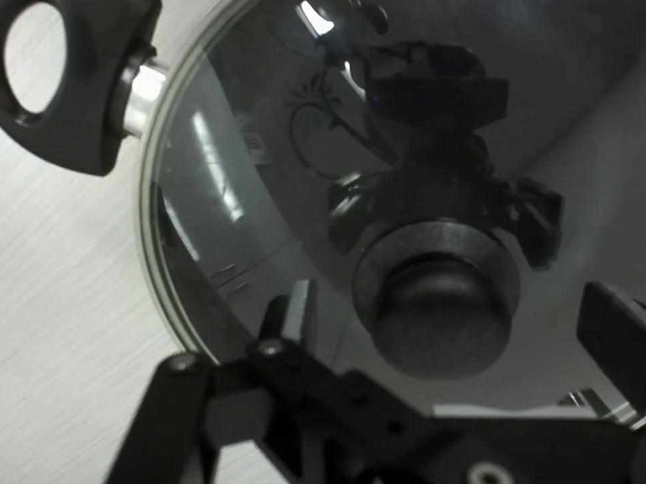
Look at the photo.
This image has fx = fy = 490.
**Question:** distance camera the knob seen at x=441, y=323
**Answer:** 16.0 cm

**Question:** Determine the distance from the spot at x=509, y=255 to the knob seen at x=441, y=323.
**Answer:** 3.6 cm

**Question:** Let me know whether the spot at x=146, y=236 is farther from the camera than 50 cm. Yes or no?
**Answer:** no

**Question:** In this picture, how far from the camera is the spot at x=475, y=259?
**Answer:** 16.5 cm

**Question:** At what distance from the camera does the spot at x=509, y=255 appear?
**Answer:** 17.1 cm

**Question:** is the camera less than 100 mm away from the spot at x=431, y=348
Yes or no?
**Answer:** no

